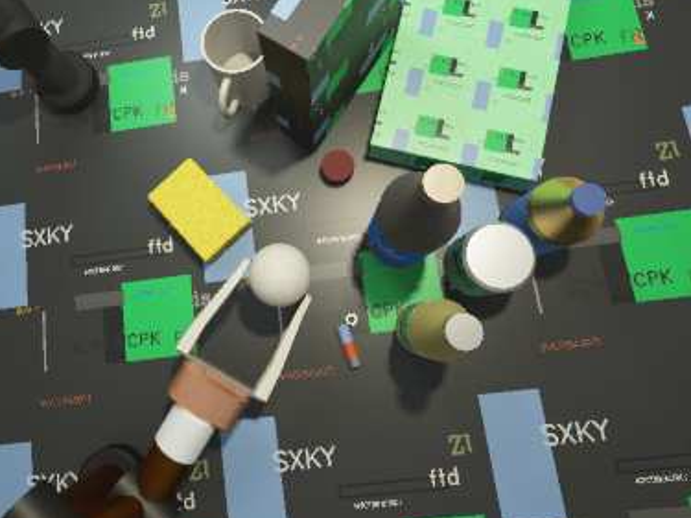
[request] Guess how far the box at 339,10 is from the lens.
[A] 17 cm [B] 10 cm [C] 29 cm [D] 49 cm
[reply] D
[request] I want to know how far the sponge at 199,211 is from the camera.
[A] 71 cm [B] 155 cm [C] 336 cm
[reply] A
[request] Let me know the depth of the bottle at 559,212.
[A] 140 cm [B] 93 cm [C] 61 cm
[reply] C
[request] What's the z-distance of point 476,240 from the camera?
[A] 65 cm [B] 35 cm [C] 19 cm
[reply] A
